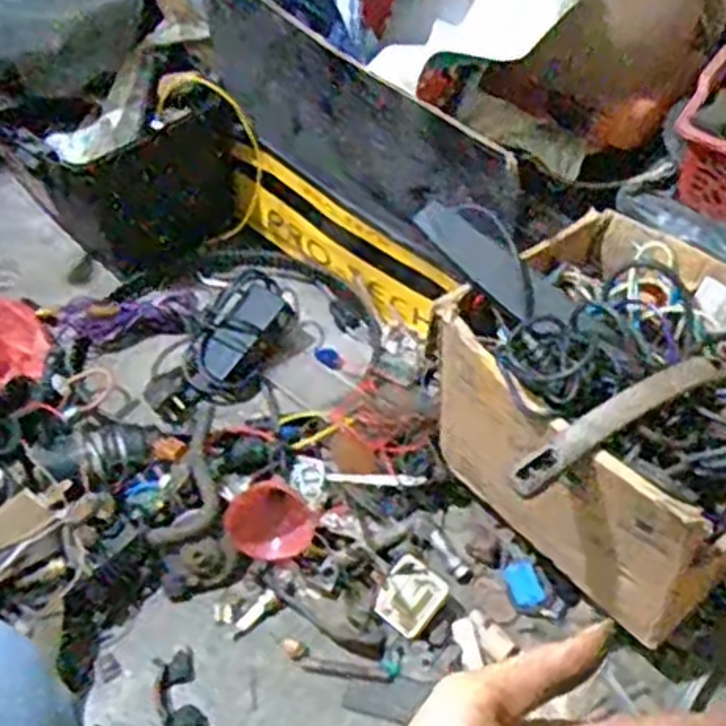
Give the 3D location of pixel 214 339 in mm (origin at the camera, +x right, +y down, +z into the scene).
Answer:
(-160, -26, 1016)

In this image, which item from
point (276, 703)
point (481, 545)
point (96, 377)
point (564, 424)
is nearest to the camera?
point (564, 424)

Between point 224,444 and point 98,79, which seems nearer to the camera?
point 224,444

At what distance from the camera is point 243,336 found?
1022 millimetres

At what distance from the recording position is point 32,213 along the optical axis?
1.229m

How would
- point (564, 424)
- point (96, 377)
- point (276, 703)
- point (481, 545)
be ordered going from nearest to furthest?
1. point (564, 424)
2. point (276, 703)
3. point (481, 545)
4. point (96, 377)

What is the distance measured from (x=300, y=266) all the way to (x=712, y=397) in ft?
1.681

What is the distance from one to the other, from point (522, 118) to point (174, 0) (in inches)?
15.93

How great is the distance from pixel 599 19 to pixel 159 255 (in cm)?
55.4

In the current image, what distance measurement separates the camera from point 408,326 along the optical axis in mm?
1009

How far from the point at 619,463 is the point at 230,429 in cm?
42.6

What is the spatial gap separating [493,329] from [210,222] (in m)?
0.428

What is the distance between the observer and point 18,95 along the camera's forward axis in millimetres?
1008

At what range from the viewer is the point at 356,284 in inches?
41.23

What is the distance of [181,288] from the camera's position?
42.55 inches

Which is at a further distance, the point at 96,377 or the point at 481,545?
the point at 96,377

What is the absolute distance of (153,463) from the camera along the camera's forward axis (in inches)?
34.48

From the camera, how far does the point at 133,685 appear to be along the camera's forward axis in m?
0.808

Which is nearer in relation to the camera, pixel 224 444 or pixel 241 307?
pixel 224 444

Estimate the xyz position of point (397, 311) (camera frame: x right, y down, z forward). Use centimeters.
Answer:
(3.8, -5.7, 101.1)

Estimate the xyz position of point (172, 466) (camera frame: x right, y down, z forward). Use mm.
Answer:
(-176, 96, 876)

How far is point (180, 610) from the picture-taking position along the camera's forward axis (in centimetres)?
84.6

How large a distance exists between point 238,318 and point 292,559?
0.291 meters
